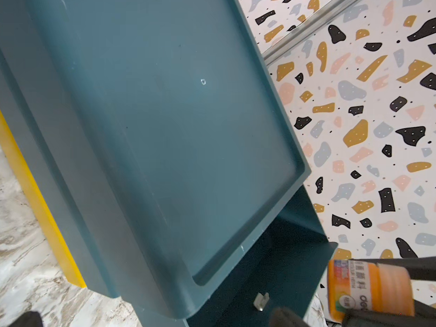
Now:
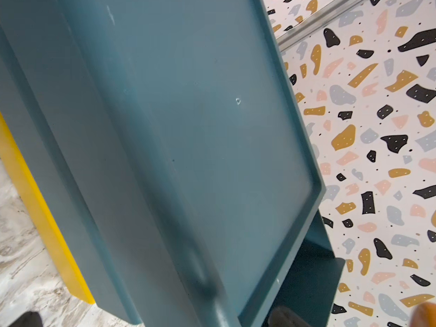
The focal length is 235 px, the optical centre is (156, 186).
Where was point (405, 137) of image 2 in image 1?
[422, 128]
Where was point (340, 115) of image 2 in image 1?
[350, 110]
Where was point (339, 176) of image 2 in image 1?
[353, 173]
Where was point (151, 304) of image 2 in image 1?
[120, 269]
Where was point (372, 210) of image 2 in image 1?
[392, 208]
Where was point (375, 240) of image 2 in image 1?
[398, 239]
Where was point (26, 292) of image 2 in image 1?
[27, 279]
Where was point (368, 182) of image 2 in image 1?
[385, 178]
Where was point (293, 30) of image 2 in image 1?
[297, 29]
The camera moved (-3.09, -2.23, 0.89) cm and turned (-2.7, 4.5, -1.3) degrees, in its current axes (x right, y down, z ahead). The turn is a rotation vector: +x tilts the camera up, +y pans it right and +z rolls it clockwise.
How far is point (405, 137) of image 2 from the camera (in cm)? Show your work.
Same point in image 1: (422, 128)
Lens distortion: small
Corrected for the turn = (422, 128) rotated by (2.7, -4.5, 1.3) degrees = (387, 127)
Shift in x = 387 - 405 = -18 px
Pixels from centre = 387 - 156 = 231 px
Depth = (focal length * move right - pixels from centre * move ahead) / shift = (235 * (-3.09) - 231 * 0.89) / (-18) = (-726.15 - 205.59) / (-18) = -931.74 / (-18) = 51.8 cm
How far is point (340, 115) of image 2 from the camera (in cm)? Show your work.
Same point in image 1: (350, 110)
Lens distortion: small
Corrected for the turn = (350, 110) rotated by (2.7, -4.5, 1.3) degrees = (325, 107)
Shift in x = 325 - 340 = -15 px
Pixels from centre = 325 - 156 = 169 px
Depth = (focal length * move right - pixels from centre * move ahead) / shift = (235 * (-3.09) - 169 * 0.89) / (-15) = (-726.15 - 150.41) / (-15) = -876.56 / (-15) = 58.4 cm
